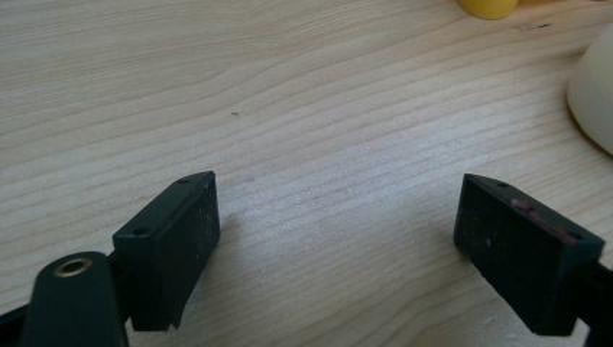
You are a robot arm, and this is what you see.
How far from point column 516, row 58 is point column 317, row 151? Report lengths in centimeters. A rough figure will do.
The direct distance between point column 317, row 151 and point column 516, row 58 works out to 10 cm.

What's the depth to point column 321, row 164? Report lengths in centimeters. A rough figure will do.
Measured from the camera, point column 321, row 164 is 11 cm away.

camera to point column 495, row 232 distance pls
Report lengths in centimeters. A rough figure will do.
The distance between the camera and point column 495, row 232 comes out to 7 cm.

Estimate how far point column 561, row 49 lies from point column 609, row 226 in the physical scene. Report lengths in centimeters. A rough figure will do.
The vector from point column 609, row 226 to point column 561, row 49 has a length of 9 cm.

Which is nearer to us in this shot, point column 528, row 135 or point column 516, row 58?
For point column 528, row 135 versus point column 516, row 58, closer to the camera is point column 528, row 135.

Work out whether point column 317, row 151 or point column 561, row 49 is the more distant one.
Of point column 317, row 151 and point column 561, row 49, the one farther from the camera is point column 561, row 49.

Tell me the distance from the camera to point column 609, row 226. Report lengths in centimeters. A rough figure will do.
From where the picture was taken, point column 609, row 226 is about 10 cm away.

